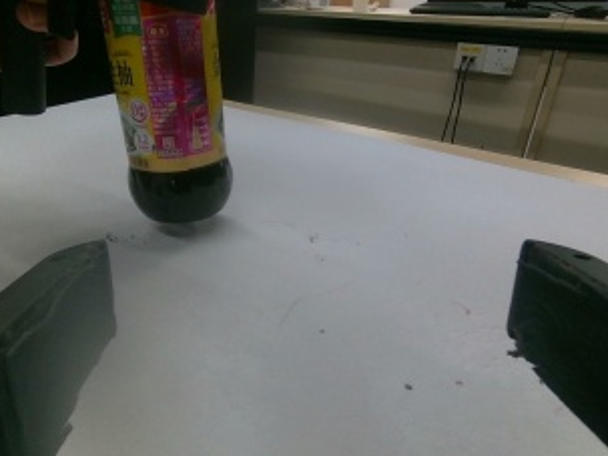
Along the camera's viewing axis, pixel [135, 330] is 20.4 cm out.
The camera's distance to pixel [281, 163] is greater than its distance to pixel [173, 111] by 17.1 cm.
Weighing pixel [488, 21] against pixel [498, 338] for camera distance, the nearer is pixel [498, 338].
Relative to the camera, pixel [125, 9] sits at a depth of 21.4 cm.
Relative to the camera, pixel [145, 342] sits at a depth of 19.8 cm.
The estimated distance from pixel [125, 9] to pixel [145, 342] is 16.6 cm.
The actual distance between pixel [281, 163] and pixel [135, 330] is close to 24.2 cm.
